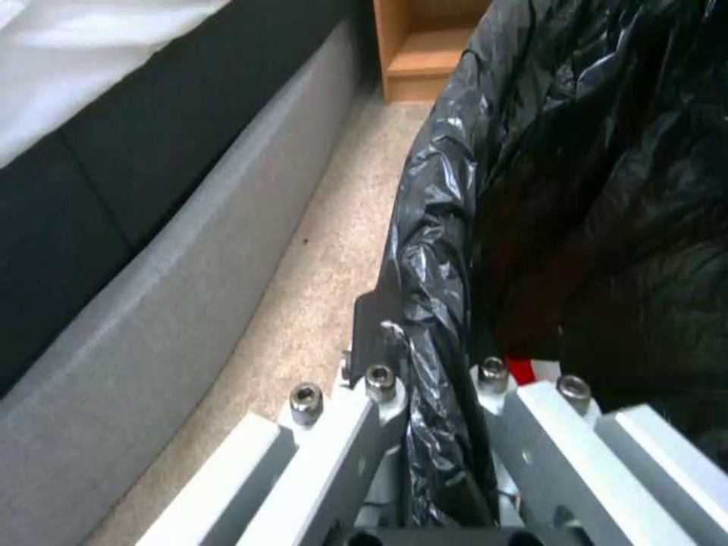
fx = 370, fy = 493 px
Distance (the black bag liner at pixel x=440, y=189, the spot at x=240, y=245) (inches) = 17.5
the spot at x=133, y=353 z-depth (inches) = 15.2
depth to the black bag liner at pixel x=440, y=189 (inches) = 4.5
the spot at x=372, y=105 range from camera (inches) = 34.4
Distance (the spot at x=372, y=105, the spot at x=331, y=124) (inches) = 6.1
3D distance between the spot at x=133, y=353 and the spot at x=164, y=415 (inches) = 3.1
